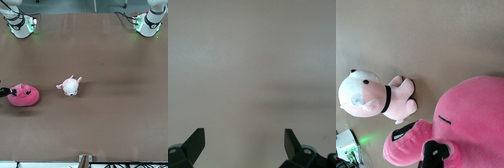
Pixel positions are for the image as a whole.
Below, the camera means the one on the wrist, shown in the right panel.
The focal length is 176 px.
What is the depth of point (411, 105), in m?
0.472
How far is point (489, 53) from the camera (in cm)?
29.0
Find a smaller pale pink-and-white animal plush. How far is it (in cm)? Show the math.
Pixel: (374, 96)
Endpoints: (338, 89), (416, 103)
Apparent span = √((416 - 338)² + (103 - 89)²) = 79 px
True span ≈ 18.5 cm
Distance from the camera = focal length × true span / apparent span = 176 × 18.5 / 79 = 41.2 cm
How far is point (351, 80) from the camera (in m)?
0.389
